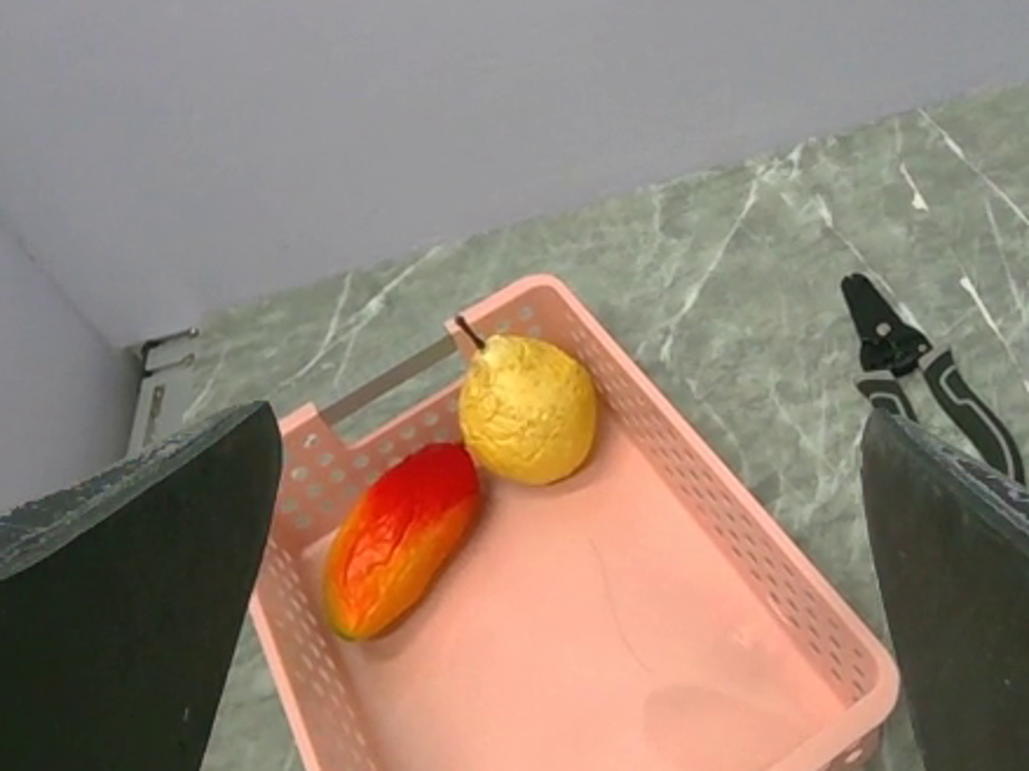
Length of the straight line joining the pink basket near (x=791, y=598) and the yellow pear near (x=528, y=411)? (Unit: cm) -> 15.8 cm
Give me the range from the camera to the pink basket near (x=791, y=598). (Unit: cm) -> 43.9 cm
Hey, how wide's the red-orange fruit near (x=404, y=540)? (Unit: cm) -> 5.7 cm
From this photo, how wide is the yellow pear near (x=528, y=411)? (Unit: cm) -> 7.4 cm
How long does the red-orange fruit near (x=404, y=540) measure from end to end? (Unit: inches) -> 4.4 in
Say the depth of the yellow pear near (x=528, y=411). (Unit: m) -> 0.509 m
